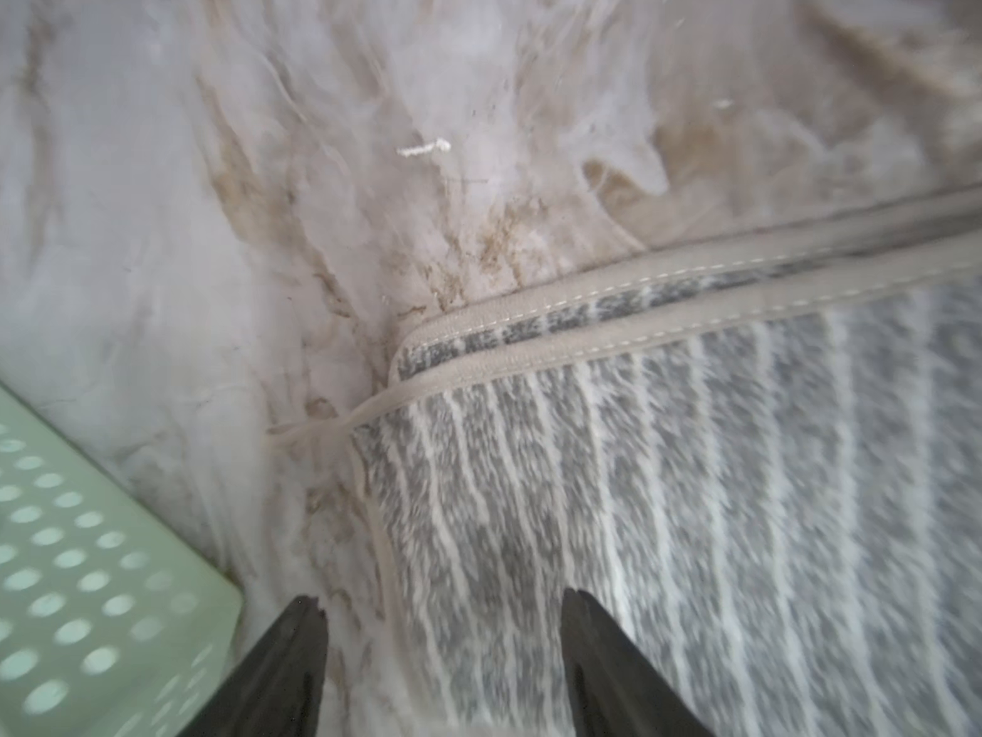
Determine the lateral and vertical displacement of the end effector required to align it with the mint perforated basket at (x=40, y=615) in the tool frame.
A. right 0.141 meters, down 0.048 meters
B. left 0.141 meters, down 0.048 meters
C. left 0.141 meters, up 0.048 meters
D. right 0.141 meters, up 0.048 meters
B.
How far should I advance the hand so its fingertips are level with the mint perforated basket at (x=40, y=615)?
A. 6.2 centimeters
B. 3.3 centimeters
B.
